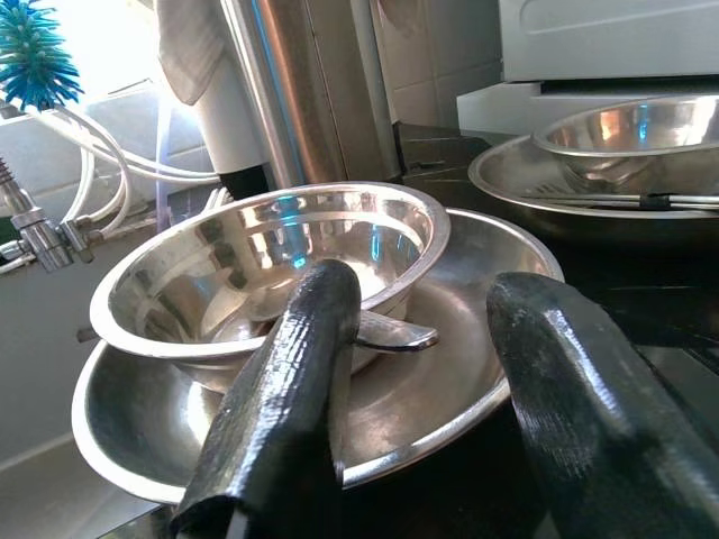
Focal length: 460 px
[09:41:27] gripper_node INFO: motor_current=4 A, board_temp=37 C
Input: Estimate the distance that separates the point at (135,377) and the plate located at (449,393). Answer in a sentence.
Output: The estimated distance from the plate located at (449,393) to the point at (135,377) is 12.4 centimeters.
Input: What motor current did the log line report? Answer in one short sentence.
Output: The motor current was 4 A.
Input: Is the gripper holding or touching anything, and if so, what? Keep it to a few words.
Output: Nothing clearly gripped
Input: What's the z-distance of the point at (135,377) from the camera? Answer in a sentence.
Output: The image puts the point at (135,377) at a depth of 17.7 centimeters.
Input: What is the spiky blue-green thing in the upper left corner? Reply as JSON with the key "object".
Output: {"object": "bristle brush"}
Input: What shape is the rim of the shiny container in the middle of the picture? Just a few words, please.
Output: round, like a circle
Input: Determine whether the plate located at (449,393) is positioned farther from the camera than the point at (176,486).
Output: Yes.
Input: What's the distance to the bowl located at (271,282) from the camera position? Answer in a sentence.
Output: The image puts the bowl located at (271,282) at a depth of 22.4 centimeters.
